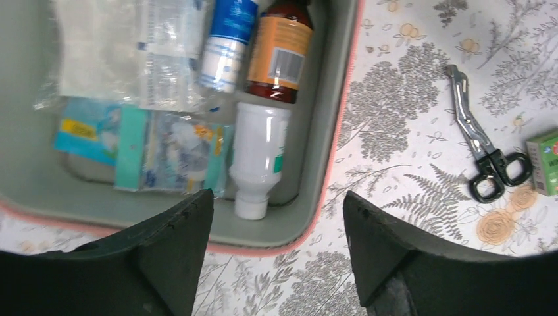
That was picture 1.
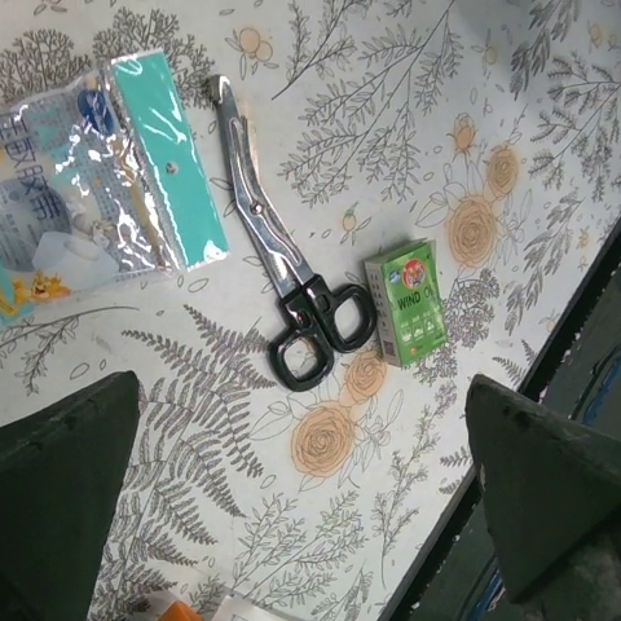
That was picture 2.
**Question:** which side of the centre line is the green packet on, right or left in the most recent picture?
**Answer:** right

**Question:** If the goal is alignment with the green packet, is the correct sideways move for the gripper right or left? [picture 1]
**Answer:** right

